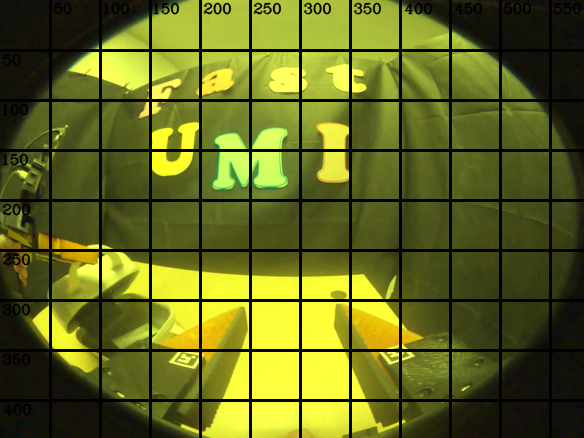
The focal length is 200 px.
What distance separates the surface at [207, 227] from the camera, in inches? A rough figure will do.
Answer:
30
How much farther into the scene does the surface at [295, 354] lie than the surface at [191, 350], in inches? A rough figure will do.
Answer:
10
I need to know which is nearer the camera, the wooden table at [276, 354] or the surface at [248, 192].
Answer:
wooden table at [276, 354]
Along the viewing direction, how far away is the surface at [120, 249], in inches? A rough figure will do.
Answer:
30
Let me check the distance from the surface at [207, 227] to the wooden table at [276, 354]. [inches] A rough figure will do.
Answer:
24
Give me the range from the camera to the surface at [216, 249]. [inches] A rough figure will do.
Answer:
31
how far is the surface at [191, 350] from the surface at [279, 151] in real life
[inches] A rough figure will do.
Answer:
30
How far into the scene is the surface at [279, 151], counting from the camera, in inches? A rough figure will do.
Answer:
29
